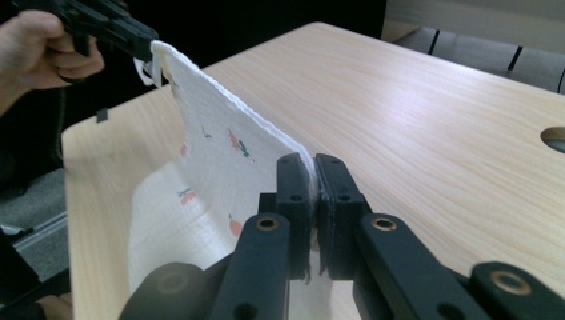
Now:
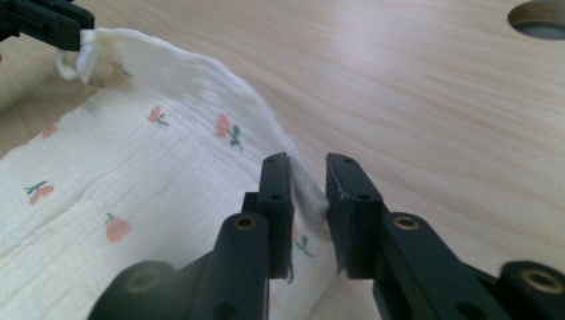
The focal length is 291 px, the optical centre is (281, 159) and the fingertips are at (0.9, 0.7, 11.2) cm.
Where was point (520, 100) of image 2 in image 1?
[544, 187]
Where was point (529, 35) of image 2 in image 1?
[553, 148]
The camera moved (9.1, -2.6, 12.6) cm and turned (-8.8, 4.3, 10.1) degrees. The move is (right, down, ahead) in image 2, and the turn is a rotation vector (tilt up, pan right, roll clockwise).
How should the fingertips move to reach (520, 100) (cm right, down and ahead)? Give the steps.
In image 1: (544, 187)
Lens distortion: small, but the parallax is too slight for a reliable depth
Depth by eye ≈ 16.6 cm
Right of the camera ≈ 13.8 cm
Down from the camera ≈ -3.4 cm
Offset = (right, down, depth) - fingertips = (13.8, -3.4, 16.6) - (0.9, 0.7, 11.2) = (12.9, -4.1, 5.4) cm
Is that point where the fingertips would close? no
